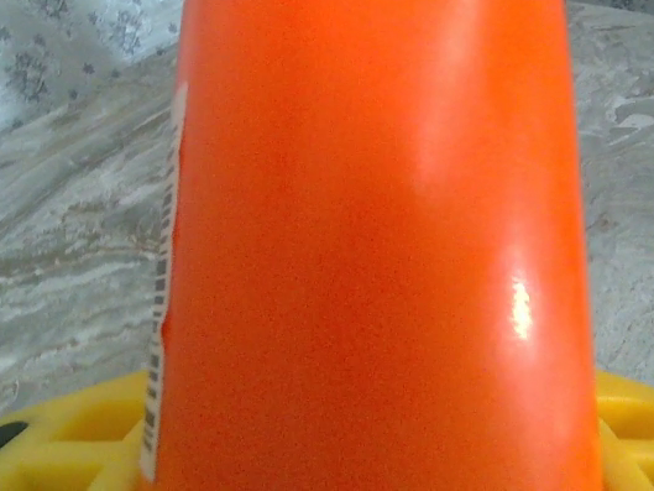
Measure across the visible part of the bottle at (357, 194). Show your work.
Physical size ≈ 4.8 cm
Edges: (177, 194), (579, 194)
Size in the image = 579 - 177 = 402 px
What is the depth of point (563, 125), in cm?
6.0
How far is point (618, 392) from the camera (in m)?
0.069
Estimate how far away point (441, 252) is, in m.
0.049
